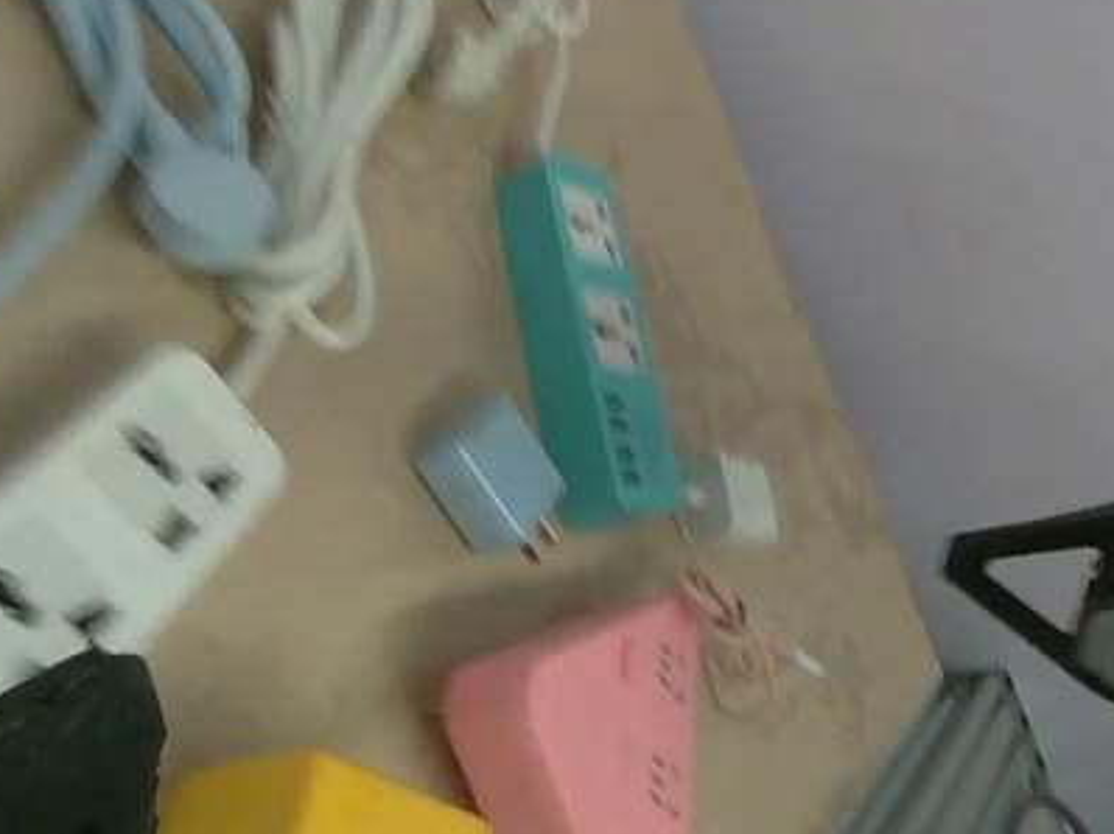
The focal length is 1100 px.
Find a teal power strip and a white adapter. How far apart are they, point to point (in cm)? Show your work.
Teal power strip: at (583, 320), depth: about 45.2 cm
White adapter: at (79, 555), depth: about 25.0 cm
Difference in the image plane: about 12.0 cm
Depth difference = 45.2 - 25.0 = 20.2 cm
Distance = sqrt(difference in the image plane^2 + depth difference^2) = sqrt(12.0^2 + 20.2^2) = 23.5 cm
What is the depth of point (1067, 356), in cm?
71.0
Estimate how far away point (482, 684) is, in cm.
33.3
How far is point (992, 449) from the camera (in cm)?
74.1
